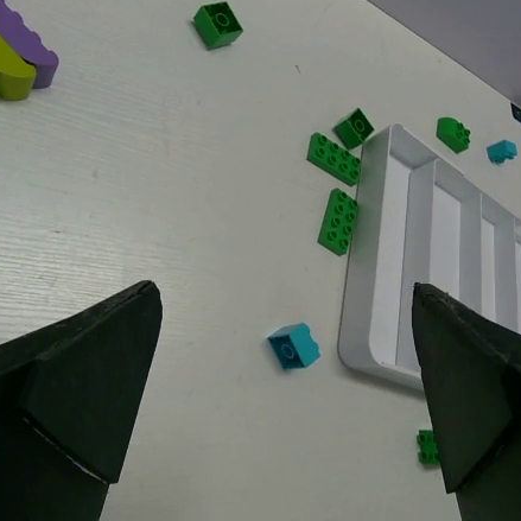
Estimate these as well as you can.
From the camera's view, which side of the green lego near x=331, y=158 faces away from the small dark green single-stud brick near x=216, y=23, right or left, so a sideways reach there won't hit the small dark green single-stud brick near x=216, y=23? right
Cropping slivers off the image's lower edge, which object is lost sooner, the green lego near x=331, y=158 or the small dark green single-stud brick near x=216, y=23? the green lego
Which would a vertical shutter slit moving right-to-left across the frame expose last, the small dark green single-stud brick near x=216, y=23 or the green lego near x=331, y=158? the small dark green single-stud brick
